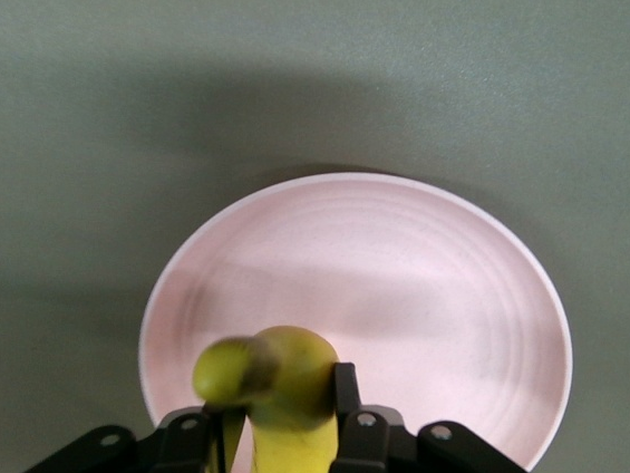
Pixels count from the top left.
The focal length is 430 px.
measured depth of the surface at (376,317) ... 20.7 centimetres.
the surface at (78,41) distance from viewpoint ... 18.8 centimetres.
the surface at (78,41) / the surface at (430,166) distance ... 16.6 centimetres.
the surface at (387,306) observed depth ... 20.5 centimetres.
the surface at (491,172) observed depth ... 19.2 centimetres.
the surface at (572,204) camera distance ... 19.4 centimetres.
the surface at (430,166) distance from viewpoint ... 19.4 centimetres.
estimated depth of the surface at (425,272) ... 19.8 centimetres.
